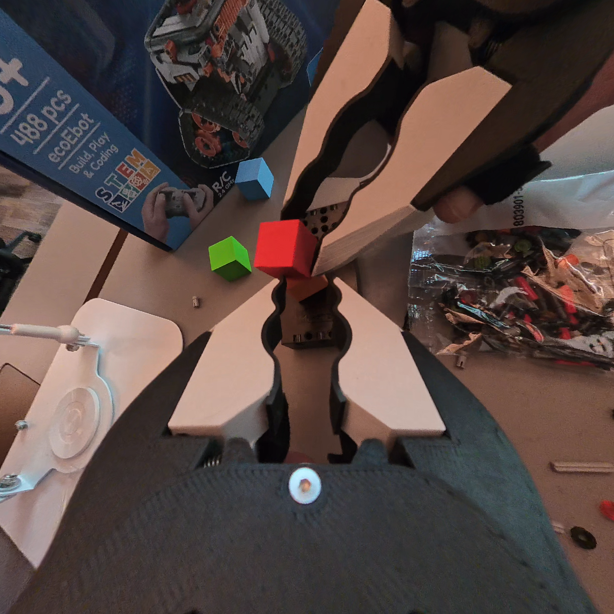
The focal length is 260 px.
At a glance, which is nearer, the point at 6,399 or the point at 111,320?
the point at 111,320

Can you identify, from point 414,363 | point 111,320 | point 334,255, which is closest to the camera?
point 414,363

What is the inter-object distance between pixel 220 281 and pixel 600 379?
26.8 centimetres

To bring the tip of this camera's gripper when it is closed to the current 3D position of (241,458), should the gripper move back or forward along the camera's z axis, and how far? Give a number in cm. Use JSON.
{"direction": "back", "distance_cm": 9.5}

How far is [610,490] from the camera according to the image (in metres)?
0.125

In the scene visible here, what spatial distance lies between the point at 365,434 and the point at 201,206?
26.7 cm

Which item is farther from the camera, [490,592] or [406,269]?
[406,269]

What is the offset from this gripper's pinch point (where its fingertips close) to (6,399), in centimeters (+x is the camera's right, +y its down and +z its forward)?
(-34.9, 12.3, 14.8)

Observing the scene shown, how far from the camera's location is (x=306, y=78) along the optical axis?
0.251m

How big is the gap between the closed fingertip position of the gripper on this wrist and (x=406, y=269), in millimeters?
83

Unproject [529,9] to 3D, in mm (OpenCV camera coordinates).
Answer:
(60, -80, 69)

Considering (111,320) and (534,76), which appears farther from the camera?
(111,320)

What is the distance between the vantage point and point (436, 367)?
0.079m

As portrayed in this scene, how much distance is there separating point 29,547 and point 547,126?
1.423ft

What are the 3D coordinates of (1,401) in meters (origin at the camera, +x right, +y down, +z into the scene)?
(-0.357, 0.110, 0.301)

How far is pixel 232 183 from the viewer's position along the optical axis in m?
0.271

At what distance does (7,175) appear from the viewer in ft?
8.103

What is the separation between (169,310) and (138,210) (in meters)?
0.094

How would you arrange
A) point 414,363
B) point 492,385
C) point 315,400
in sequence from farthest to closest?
point 315,400 → point 492,385 → point 414,363

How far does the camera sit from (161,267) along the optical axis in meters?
0.277

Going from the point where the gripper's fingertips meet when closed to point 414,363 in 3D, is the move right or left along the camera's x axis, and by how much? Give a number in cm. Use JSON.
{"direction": "right", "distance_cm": 3.4}

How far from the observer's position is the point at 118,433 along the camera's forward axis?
62mm

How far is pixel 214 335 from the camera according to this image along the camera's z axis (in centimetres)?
9.2

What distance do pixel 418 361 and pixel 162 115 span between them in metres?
0.238

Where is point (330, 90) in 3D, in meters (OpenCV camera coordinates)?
(0.010, -0.095, 0.113)

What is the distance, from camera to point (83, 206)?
19.3cm

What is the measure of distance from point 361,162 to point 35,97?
187 millimetres
